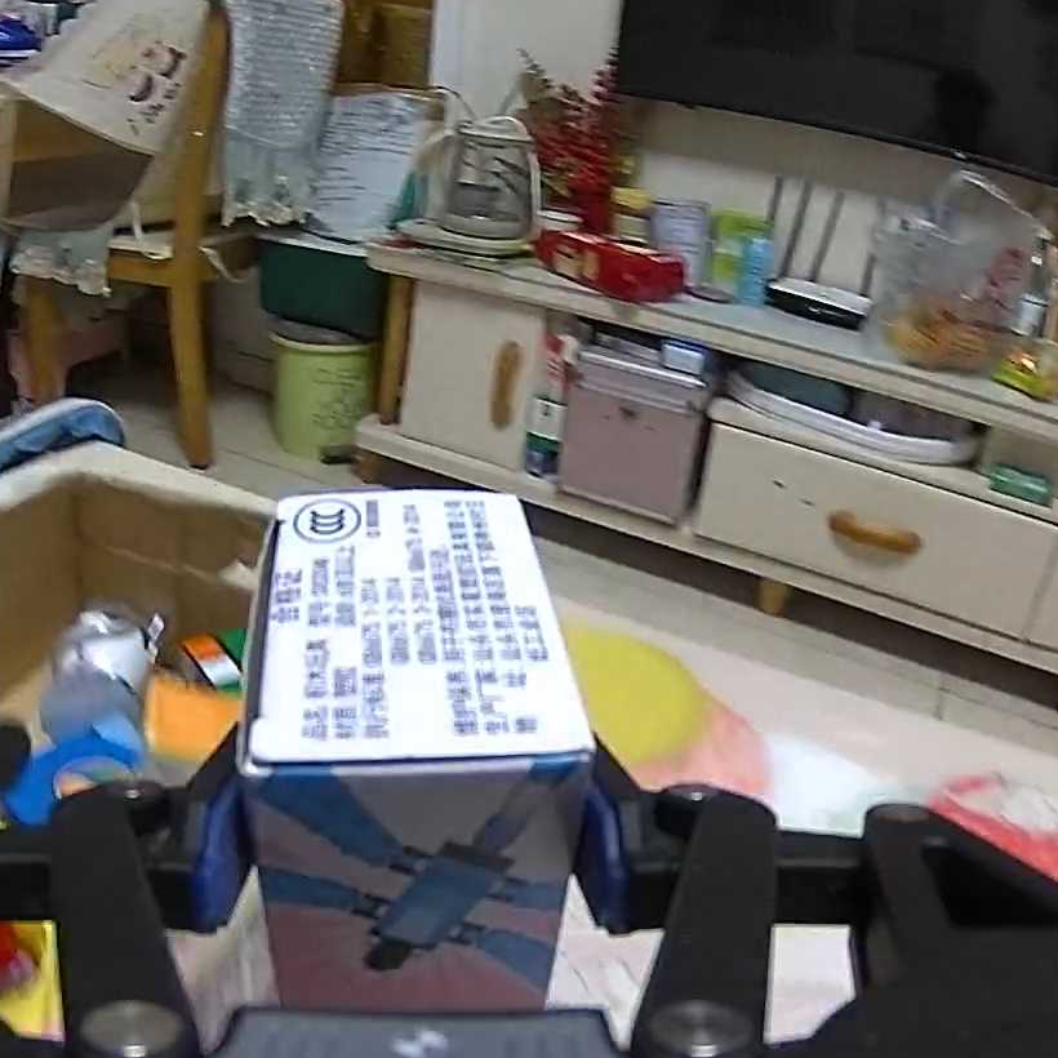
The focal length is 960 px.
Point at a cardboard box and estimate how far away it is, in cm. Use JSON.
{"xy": [412, 760], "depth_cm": 10.0}
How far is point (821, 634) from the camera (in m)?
1.24
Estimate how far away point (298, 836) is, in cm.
10.4
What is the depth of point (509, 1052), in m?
0.05
